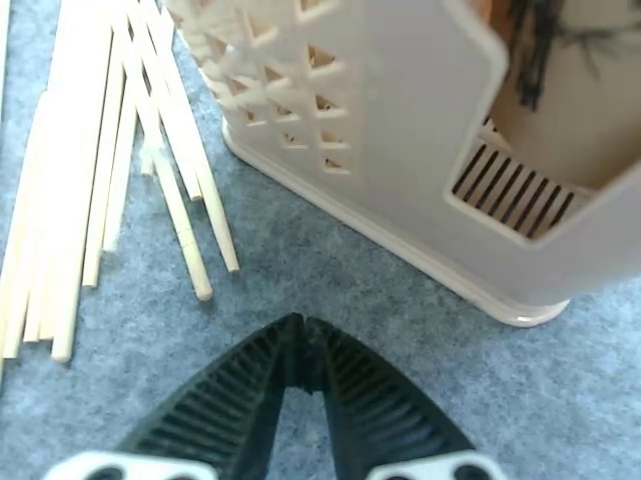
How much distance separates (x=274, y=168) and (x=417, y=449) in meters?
0.116

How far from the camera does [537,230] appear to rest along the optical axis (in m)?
0.130

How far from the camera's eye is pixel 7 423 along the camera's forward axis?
14.9 cm

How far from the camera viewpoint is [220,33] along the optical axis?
10.9 cm

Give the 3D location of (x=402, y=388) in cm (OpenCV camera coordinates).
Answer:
(1.5, 3.2, 9.7)

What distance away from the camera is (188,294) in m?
0.162

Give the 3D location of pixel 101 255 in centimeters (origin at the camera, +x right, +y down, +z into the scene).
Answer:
(-8.5, 0.6, 16.7)

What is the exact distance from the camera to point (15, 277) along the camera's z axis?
0.530ft

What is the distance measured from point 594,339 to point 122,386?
0.159 meters

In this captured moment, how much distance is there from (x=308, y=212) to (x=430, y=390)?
7.6cm

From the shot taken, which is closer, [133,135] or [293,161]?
[293,161]

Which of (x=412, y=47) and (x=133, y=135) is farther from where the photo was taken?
(x=133, y=135)

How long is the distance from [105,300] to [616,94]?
0.529 feet

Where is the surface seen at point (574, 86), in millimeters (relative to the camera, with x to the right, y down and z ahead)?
(36, -23, 68)

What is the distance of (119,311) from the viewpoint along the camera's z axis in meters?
0.160

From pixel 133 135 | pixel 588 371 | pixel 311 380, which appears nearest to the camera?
pixel 311 380

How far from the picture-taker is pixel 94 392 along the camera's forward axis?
152 millimetres

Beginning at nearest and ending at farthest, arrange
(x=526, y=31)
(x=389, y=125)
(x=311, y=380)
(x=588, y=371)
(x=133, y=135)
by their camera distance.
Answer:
(x=526, y=31)
(x=389, y=125)
(x=311, y=380)
(x=588, y=371)
(x=133, y=135)

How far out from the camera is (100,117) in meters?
0.184

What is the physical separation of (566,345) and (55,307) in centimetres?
17.6

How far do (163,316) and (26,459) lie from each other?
6.1 centimetres

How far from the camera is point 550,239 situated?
0.098 m

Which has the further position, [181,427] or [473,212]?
[473,212]
